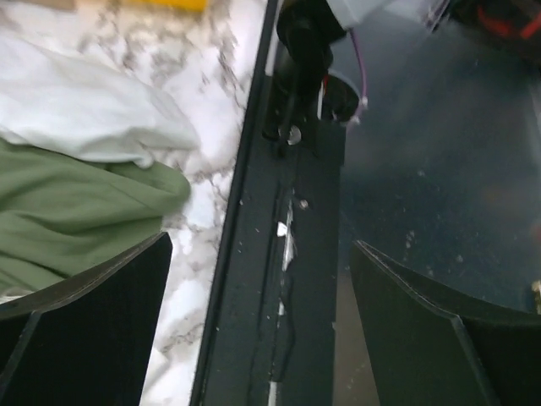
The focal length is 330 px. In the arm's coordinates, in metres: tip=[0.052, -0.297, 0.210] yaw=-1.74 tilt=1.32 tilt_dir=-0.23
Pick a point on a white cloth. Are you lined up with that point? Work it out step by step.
White cloth: pixel (76, 107)
Going straight down, the gripper lands at: (216, 310)
Error right in the picture ≈ -0.148 m
Error up in the picture ≈ 0.168 m
Picture right, in the arm's axes = (cos(yaw), sin(yaw)) = (cos(-1.74), sin(-1.74)) = (-0.168, -0.986)
Picture up, in the arm's axes = (-sin(yaw), cos(yaw)) = (0.986, -0.168)
Move = error right · picture right + error up · picture up = -0.148 · (-0.168, -0.986) + 0.168 · (0.986, -0.168) = (0.191, 0.118) m
New position = tip + move = (0.052, -0.297) + (0.191, 0.118) = (0.243, -0.179) m
Length of the move = √(0.191² + 0.118²) = 0.225 m
Lined up (within 0.02 m)? 0.225 ≥ 0.02, so no
